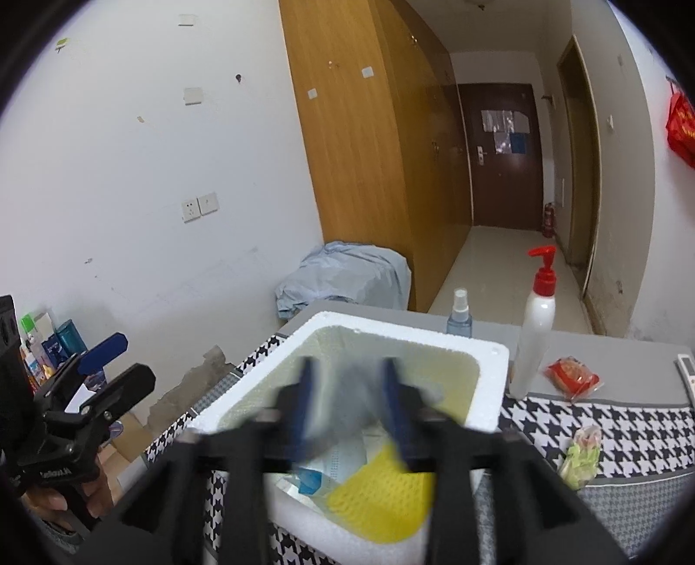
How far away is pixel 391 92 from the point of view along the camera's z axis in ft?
3.308

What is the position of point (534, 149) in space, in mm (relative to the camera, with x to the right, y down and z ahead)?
(2375, -1864, 2390)

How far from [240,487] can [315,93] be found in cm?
164.0

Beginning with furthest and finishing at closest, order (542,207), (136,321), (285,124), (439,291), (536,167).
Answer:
(542,207)
(536,167)
(439,291)
(285,124)
(136,321)

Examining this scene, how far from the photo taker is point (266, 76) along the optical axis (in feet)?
3.382

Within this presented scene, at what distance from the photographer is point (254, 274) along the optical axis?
126.4 centimetres

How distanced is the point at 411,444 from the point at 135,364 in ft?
0.461

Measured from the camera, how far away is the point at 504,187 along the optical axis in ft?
9.479

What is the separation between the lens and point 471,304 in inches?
70.14

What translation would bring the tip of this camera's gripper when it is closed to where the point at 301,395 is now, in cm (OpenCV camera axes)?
(-1.9, 0.1, -3.5)

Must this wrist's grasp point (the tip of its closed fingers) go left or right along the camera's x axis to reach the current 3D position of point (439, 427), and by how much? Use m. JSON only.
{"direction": "right", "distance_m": 0.028}

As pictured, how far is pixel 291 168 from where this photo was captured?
53.07 inches

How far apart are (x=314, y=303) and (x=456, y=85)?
11.896 feet

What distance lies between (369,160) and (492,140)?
2.609 meters

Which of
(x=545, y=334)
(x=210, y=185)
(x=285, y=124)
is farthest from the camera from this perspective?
(x=285, y=124)

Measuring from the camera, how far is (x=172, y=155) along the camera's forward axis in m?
0.791

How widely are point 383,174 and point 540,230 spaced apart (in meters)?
2.922

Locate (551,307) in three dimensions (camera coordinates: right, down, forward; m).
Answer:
(0.222, 0.012, 0.229)

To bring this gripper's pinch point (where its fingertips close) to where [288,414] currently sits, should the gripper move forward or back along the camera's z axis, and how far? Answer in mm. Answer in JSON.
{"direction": "back", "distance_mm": 45}

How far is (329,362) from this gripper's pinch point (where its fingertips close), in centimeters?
12.4

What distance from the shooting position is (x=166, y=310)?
0.900 metres

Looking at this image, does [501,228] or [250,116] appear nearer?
[250,116]

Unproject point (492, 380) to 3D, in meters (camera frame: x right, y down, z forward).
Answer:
(0.093, 0.054, 0.147)

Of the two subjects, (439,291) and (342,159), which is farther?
(439,291)

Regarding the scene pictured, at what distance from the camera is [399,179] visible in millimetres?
1229

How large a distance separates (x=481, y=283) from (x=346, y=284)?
4.415 feet

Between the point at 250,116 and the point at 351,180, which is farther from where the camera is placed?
the point at 351,180
